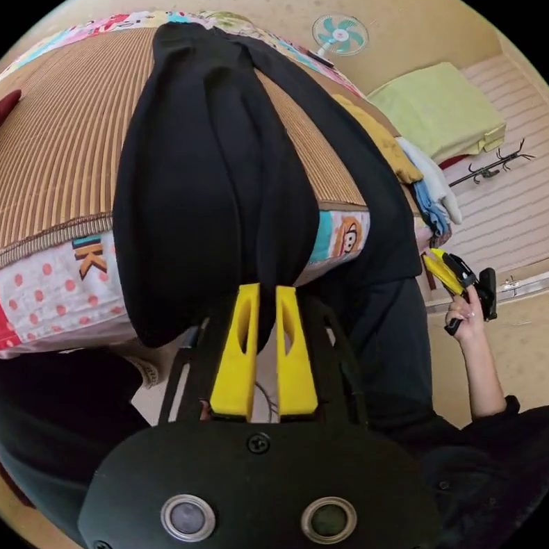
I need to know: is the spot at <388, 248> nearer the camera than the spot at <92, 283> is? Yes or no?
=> No
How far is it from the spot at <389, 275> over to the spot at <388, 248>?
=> 5.7 cm
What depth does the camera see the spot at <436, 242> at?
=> 78.3 cm
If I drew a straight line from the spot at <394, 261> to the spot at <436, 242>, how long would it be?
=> 70.4 cm
